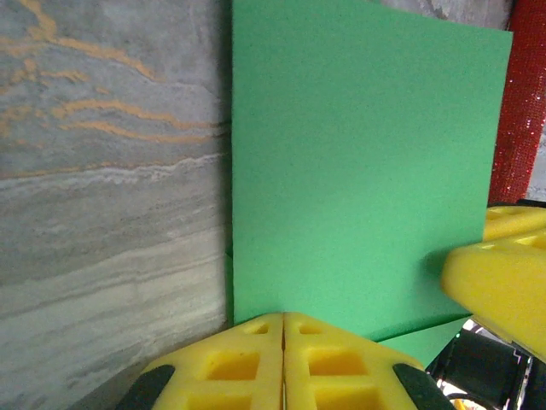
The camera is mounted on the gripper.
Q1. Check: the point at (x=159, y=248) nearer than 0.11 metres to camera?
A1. yes

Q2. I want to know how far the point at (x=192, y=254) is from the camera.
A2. 0.075 metres

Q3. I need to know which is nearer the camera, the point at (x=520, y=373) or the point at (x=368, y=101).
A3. the point at (x=368, y=101)

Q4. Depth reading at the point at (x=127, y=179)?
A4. 0.059 metres

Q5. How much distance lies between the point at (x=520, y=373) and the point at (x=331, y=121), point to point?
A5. 0.364 metres

